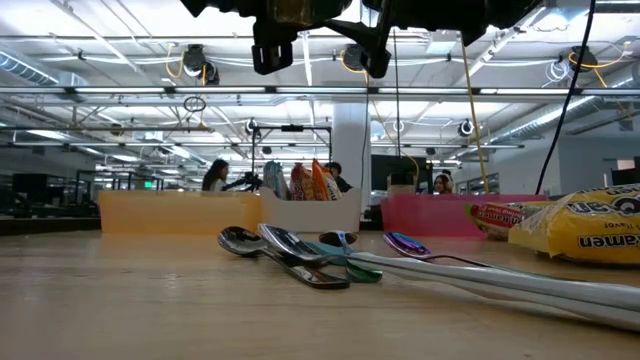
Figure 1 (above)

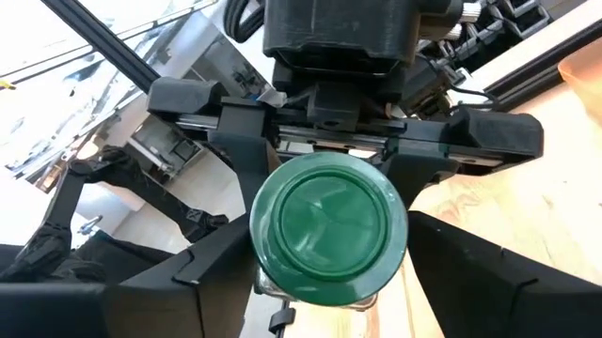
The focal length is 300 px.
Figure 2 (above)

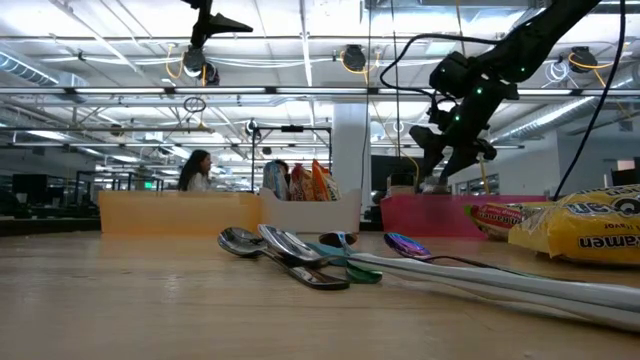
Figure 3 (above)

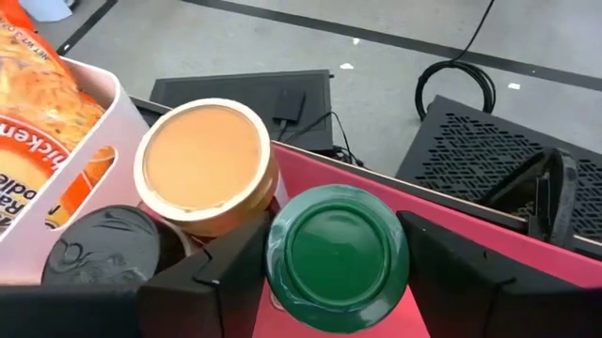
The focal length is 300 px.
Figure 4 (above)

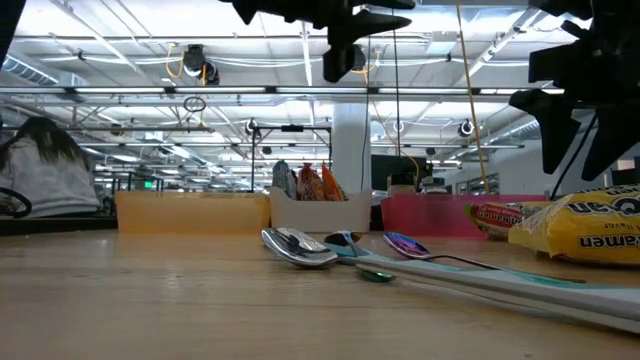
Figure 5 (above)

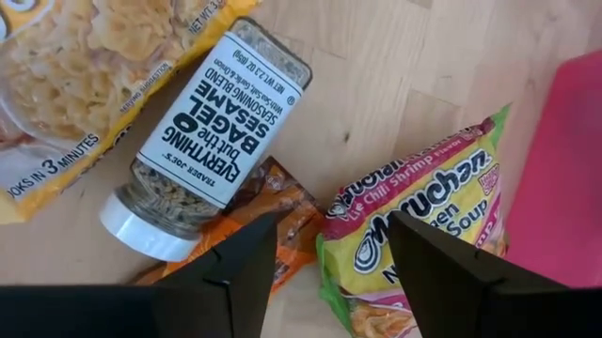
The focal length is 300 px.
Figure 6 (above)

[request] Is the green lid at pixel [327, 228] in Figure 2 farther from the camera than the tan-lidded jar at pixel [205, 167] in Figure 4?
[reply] No.
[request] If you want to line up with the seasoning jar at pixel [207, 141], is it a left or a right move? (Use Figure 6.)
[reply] Left.
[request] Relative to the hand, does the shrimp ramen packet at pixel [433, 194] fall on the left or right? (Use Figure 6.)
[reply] Right.
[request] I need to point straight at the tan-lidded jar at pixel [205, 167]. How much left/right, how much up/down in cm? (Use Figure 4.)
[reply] Left 5.1 cm; up 1.3 cm.
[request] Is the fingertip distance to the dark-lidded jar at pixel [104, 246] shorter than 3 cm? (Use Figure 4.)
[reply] No.
